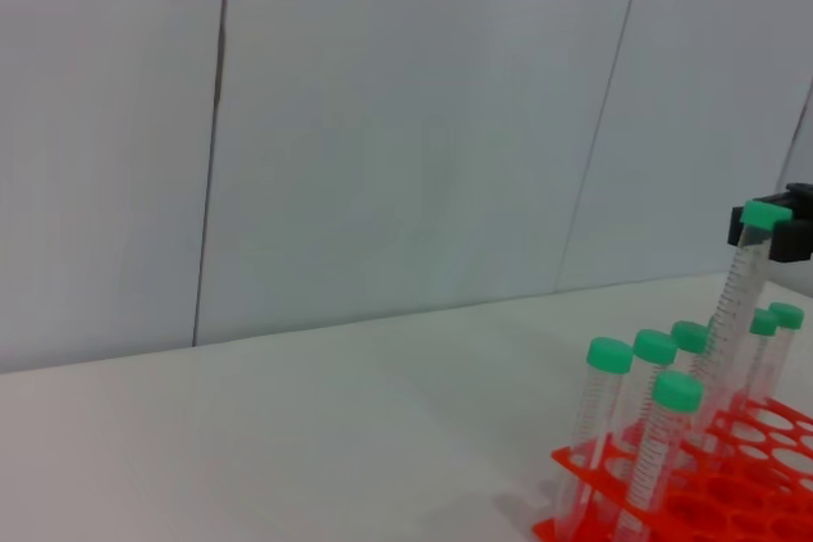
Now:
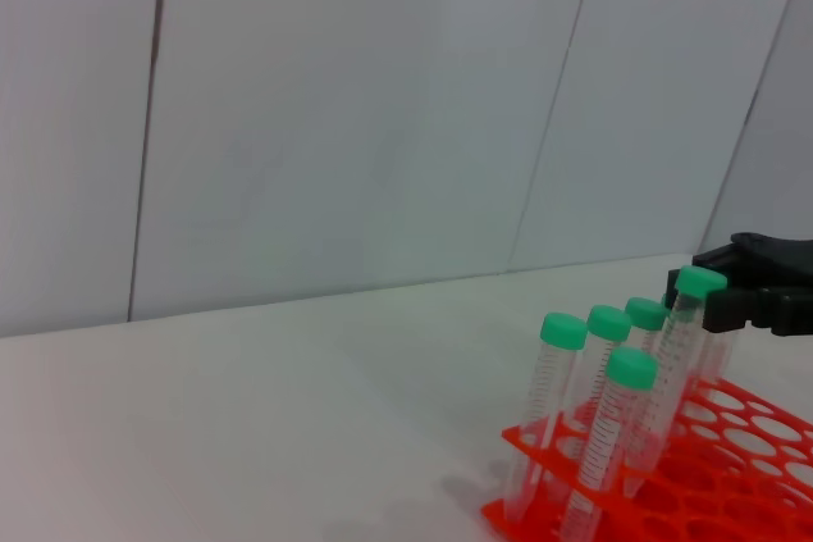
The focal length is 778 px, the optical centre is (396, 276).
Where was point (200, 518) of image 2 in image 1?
[266, 533]
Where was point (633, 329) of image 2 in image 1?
[679, 353]
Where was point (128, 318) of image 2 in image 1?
[193, 342]
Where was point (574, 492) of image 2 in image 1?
[623, 512]
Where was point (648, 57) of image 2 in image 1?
[692, 78]
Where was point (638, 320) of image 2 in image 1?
[684, 344]
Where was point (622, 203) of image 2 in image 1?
[669, 222]
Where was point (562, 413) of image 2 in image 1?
[611, 434]
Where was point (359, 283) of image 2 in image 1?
[409, 306]
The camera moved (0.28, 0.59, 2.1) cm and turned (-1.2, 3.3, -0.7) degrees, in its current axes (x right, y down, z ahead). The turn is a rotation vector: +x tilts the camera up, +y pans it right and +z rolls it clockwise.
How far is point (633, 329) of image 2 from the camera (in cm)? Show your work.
Match in image 1: (679, 353)
Lens distortion: small
With the camera's turn undone = (679, 353) rotated by (1.2, -3.3, 0.7) degrees = (628, 338)
Disparity in y = 338 - 329 = 9 px, too small to triangulate
Depth by eye ~ 41.2 cm
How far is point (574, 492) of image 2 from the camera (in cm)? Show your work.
Match in image 1: (623, 512)
Lens distortion: small
With the camera's turn undone = (623, 512) rotated by (1.2, -3.3, 0.7) degrees = (571, 493)
Disparity in x = 571 - 574 = -3 px, too small to triangulate
Depth by eye ~ 36.7 cm
